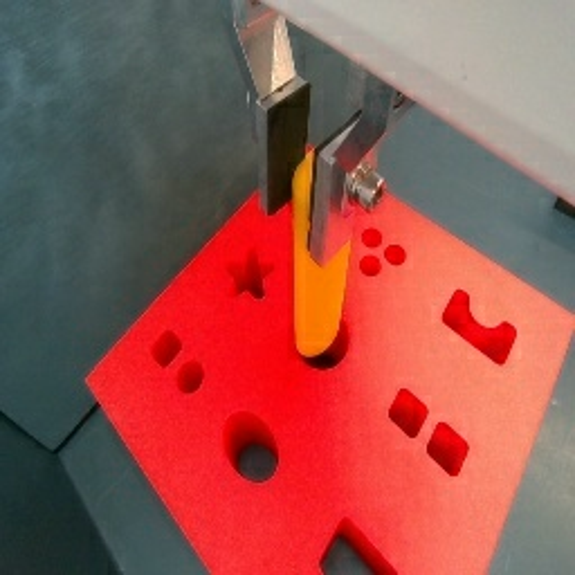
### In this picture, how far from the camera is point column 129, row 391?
0.226 m

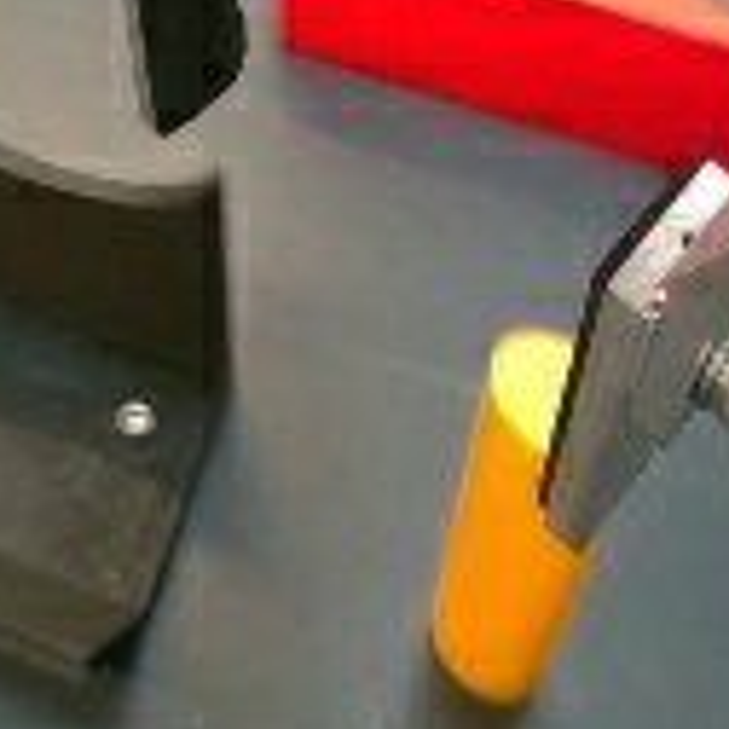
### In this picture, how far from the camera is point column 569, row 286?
0.350 m

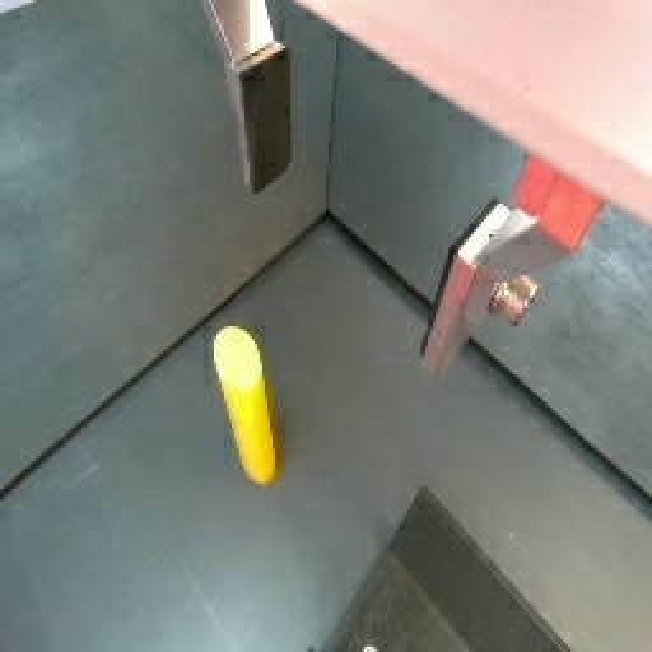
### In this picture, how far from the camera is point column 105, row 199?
0.305 m

